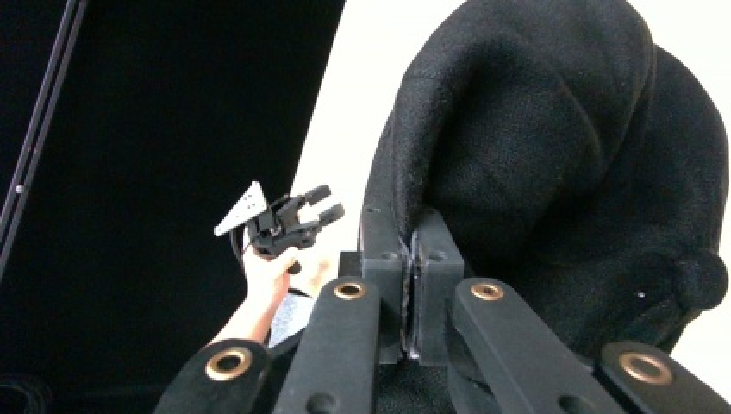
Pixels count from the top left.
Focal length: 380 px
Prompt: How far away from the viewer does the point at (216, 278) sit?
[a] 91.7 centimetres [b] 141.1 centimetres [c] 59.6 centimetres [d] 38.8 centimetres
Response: b

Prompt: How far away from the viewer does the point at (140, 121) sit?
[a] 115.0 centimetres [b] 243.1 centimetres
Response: a

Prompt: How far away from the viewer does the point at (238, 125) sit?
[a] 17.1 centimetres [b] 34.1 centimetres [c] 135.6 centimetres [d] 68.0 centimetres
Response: c

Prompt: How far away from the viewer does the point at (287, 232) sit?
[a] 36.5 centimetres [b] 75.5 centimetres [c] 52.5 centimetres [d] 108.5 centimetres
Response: c

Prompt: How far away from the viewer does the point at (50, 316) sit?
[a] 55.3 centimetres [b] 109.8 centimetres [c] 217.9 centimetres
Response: b

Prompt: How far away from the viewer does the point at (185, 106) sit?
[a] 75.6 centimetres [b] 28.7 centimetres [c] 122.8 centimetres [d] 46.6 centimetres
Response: c

